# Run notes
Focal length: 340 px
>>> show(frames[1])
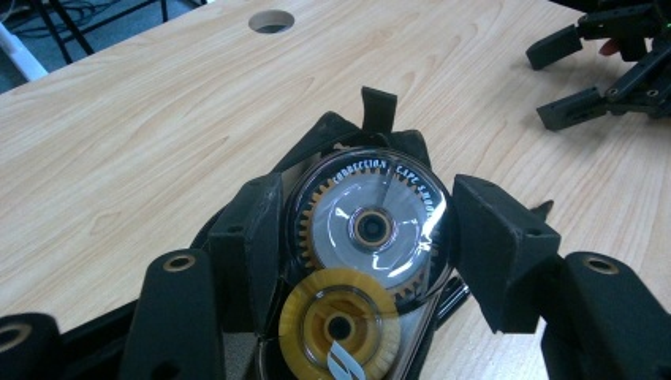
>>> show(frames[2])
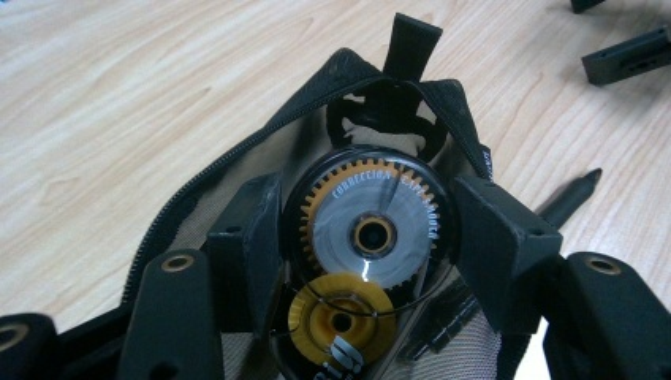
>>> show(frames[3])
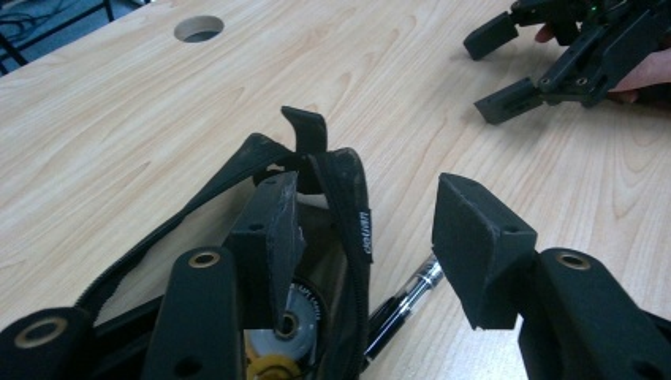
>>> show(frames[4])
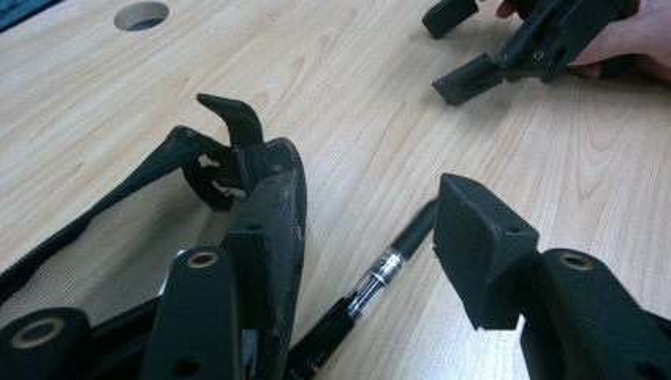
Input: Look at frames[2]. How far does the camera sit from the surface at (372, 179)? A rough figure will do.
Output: Around 9 centimetres.
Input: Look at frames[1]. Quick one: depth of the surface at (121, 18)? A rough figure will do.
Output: Around 147 centimetres.
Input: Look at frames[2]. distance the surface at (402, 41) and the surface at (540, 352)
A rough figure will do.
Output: Around 14 centimetres.
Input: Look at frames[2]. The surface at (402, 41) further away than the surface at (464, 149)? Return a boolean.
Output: True
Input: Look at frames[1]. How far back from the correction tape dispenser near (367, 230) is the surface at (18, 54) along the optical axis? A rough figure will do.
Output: Around 122 centimetres.
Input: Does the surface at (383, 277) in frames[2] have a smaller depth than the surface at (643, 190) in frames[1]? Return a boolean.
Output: True
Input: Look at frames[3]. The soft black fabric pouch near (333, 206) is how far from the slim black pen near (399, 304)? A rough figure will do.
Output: Around 8 centimetres.
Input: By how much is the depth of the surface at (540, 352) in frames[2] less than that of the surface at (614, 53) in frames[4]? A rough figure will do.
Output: 7 centimetres.
